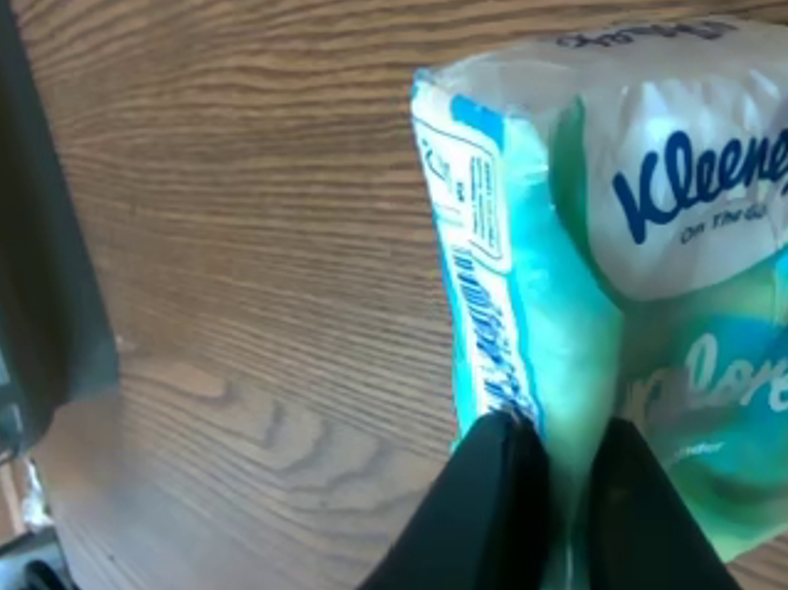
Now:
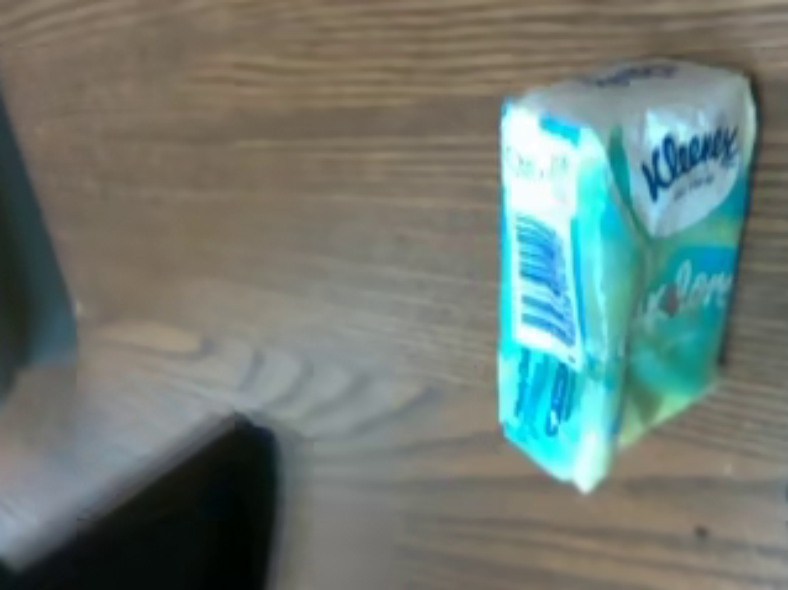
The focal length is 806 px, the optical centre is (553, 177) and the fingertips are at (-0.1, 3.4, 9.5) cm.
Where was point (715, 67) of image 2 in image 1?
out of view
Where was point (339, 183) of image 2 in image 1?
[350, 210]
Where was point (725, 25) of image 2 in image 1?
out of view
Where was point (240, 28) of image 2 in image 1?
[241, 24]
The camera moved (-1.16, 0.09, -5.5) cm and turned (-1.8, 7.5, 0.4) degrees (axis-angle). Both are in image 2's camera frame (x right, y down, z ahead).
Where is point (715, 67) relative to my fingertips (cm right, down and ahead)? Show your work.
Same point in image 1: out of view, so can't triangulate
Estimated depth ≈ 16.5 cm
Right of the camera = (x − centre x) × depth ÷ focal length = (715 − 553) × 16.5 ÷ 806 = 3.3 cm
Down from the camera = (y − centre y) × depth ÷ focal length = (67 − 177) × 16.5 ÷ 806 = -2.3 cm
From the fingertips = (right, down, depth) − fingertips = (3.3, -2.3, 16.5) − (-0.1, 3.4, 9.5) = (3.4, -5.7, 7.0) cm
Would closing now pinch that exact spot? no
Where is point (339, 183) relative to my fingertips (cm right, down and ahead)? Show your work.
Same point in image 1: (350, 210)
Lens distortion: small
Corrected for the turn = (350, 210) rotated by (1.8, -7.5, -0.4) degrees = (234, 187)
Shift in x = 234 − 339 = -105 px
Pixels from centre = 234 − 553 = -319 px
Depth = (focal length × move right − pixels from centre × move ahead) ÷ shift = (806 × (-1.16) − (-319) × (-5.5)) ÷ (-105) = (-934.96 − 1754.5) ÷ (-105) = -2689.46 ÷ (-105) = 25.6 cm
Right of the camera = (x − centre x) × depth ÷ focal length = (339 − 553) × 25.6 ÷ 806 = -6.8 cm
Down from the camera = (y − centre y) × depth ÷ focal length = (183 − 177) × 25.6 ÷ 806 = 0.2 cm
From the fingertips = (right, down, depth) − fingertips = (-6.8, 0.2, 25.6) − (-0.1, 3.4, 9.5) = (-6.7, -3.2, 16.1) cm
Would closing now pinch that exact spot? no
